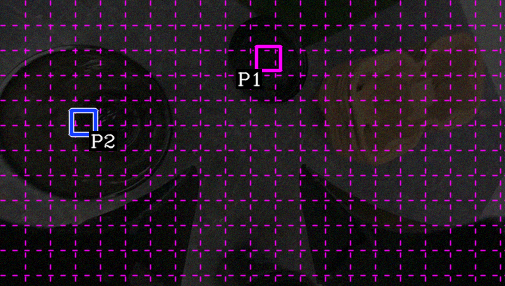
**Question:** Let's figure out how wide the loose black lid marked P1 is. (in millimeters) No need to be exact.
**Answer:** 90 millimetres

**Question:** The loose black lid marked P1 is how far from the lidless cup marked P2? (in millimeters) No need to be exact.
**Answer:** 189 millimetres

